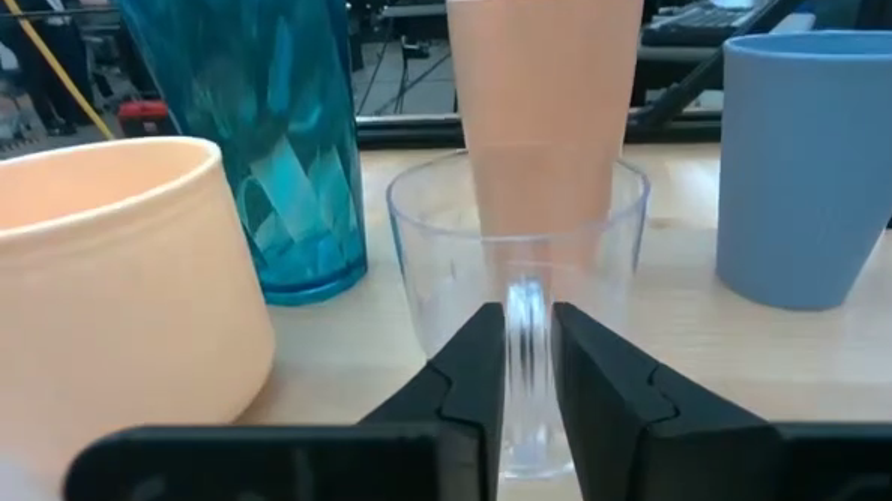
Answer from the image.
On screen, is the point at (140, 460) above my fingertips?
no
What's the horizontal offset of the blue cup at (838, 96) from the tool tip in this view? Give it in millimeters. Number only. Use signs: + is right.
110
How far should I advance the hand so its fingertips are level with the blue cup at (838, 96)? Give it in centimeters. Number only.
7.4
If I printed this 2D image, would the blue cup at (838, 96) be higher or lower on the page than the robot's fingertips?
higher
